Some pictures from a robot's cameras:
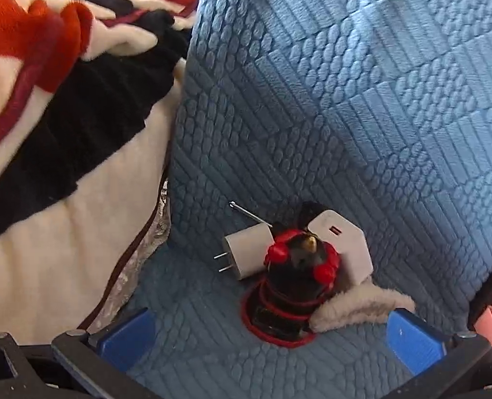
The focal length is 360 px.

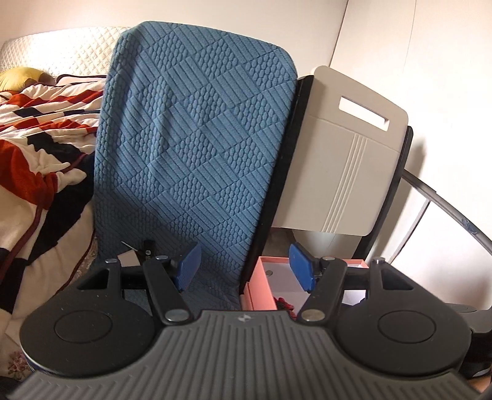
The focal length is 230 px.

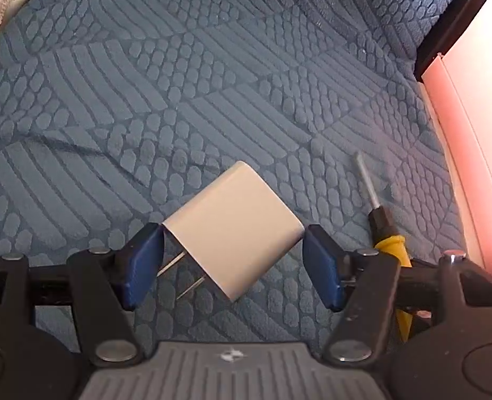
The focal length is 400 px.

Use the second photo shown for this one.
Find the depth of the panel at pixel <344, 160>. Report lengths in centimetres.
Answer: Looks like 45.9 cm.
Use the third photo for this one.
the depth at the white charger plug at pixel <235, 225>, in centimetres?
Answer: It's 13.4 cm away.
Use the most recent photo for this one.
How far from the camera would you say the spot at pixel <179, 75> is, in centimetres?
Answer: I'd estimate 25.3 cm.
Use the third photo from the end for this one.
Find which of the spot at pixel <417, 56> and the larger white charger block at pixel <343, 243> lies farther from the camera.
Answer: The larger white charger block at pixel <343, 243> is the more distant one.
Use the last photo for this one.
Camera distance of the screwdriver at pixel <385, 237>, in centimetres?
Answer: It's roughly 24.6 cm from the lens.
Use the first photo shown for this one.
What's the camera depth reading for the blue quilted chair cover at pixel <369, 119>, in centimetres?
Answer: 28.9 cm or so.
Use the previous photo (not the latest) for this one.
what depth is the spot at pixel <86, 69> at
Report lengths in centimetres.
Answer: 102.4 cm.
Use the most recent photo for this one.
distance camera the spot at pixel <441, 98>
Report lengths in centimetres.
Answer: About 35.4 cm from the camera.
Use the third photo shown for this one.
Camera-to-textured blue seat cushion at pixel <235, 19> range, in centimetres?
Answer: Its depth is about 30.4 cm.
